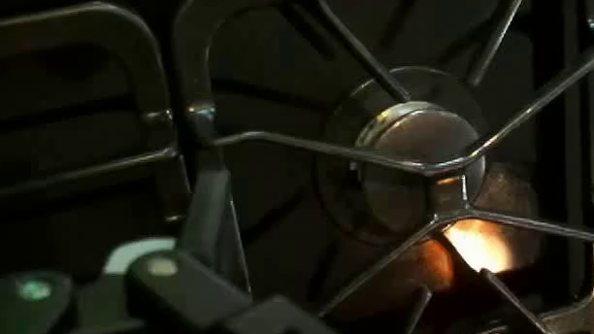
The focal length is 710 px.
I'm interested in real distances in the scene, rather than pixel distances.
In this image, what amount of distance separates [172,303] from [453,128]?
0.269m

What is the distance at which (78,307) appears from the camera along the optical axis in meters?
0.111

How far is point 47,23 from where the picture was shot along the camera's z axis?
0.291 meters

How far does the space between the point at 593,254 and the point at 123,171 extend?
0.268 m

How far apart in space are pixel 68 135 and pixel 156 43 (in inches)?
2.50

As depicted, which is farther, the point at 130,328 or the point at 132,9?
the point at 132,9

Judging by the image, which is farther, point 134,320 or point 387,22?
point 387,22

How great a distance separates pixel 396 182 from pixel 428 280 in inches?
3.15

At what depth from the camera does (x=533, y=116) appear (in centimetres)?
39.1

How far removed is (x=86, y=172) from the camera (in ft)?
1.067

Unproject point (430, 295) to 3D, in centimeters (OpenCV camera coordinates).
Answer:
(7.4, 7.2, 40.4)

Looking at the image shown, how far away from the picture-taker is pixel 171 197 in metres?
0.339

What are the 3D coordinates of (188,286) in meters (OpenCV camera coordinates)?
(-0.017, 0.018, 0.111)

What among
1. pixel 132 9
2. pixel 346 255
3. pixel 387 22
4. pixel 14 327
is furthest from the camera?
pixel 346 255

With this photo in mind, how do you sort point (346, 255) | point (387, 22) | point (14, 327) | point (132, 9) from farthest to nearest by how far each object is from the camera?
point (346, 255) → point (387, 22) → point (132, 9) → point (14, 327)

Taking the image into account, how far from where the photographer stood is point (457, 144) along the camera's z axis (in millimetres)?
357

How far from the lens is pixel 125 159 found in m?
0.328

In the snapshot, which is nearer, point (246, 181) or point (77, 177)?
point (77, 177)

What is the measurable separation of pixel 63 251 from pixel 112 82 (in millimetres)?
88

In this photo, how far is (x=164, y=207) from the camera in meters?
0.339

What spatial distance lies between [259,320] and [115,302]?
0.101 ft

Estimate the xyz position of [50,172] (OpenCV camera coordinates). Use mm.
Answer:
(-116, 2, 333)

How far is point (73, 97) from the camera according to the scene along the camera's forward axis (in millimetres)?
324
